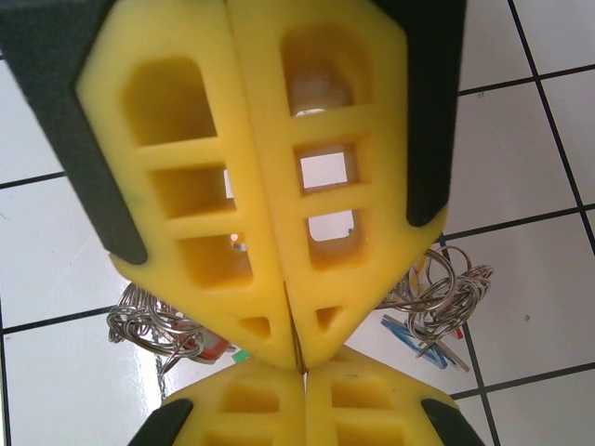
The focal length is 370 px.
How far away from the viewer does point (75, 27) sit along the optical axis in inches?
1.58

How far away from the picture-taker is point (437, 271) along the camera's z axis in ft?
0.801

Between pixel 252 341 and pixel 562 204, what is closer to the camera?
pixel 252 341

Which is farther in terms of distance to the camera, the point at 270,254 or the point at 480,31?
the point at 480,31

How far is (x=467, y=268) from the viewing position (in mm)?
242

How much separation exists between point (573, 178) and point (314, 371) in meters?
0.268

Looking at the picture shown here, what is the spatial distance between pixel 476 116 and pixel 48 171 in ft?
1.005

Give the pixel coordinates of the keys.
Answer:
(432, 307)

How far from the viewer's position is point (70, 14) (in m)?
0.039

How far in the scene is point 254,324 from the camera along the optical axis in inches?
2.50

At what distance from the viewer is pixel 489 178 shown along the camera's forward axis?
0.832ft

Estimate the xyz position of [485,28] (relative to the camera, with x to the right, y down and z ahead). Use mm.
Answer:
(141, -149, 272)

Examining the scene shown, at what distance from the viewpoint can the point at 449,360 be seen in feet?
0.772

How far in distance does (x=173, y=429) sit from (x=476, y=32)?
317 mm

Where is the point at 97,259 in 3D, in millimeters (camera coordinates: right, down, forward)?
(-136, 22, 247)

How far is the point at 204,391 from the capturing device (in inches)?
2.62

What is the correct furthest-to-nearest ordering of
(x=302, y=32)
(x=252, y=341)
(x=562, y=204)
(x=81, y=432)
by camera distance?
(x=562, y=204)
(x=81, y=432)
(x=252, y=341)
(x=302, y=32)

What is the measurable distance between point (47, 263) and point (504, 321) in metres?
0.307
